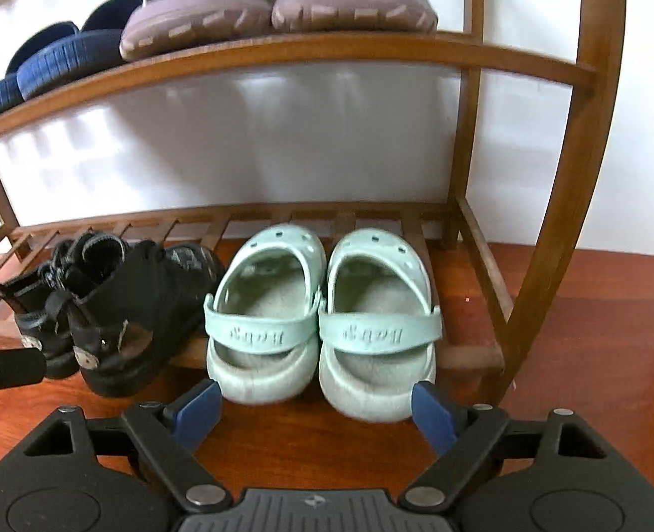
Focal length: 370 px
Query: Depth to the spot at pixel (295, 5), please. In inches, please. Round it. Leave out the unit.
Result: 5
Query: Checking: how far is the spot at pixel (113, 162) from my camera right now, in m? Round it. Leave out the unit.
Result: 0.40
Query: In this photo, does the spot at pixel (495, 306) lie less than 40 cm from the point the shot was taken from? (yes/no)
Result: Yes.
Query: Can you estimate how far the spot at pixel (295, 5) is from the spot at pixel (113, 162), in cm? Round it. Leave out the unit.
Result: 38
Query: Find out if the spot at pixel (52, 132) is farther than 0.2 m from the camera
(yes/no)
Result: Yes.
